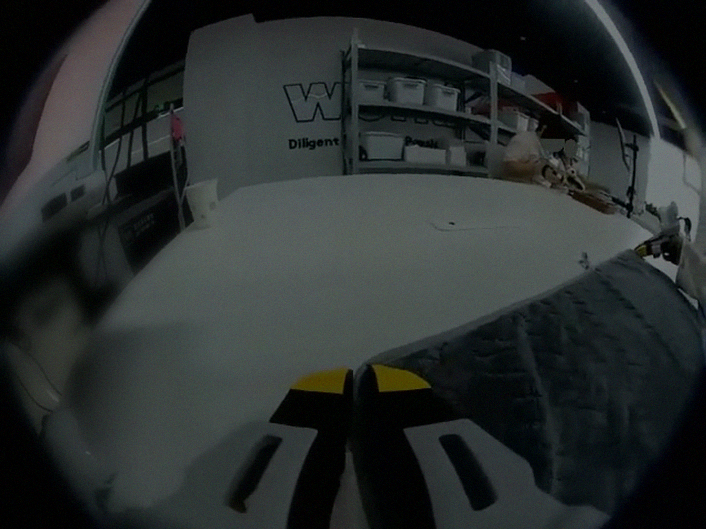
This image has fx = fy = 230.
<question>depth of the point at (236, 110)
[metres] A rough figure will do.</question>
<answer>About 1.8m.</answer>
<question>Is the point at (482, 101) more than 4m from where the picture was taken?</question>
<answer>Nope.</answer>
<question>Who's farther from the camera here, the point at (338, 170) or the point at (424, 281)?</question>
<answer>The point at (338, 170).</answer>
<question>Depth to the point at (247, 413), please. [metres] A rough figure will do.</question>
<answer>About 0.1m.</answer>
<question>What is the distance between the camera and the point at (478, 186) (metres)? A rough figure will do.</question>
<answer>About 0.7m.</answer>
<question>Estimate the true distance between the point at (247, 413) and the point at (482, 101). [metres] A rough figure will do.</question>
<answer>About 3.4m.</answer>
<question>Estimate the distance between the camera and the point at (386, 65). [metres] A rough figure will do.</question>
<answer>About 1.8m.</answer>
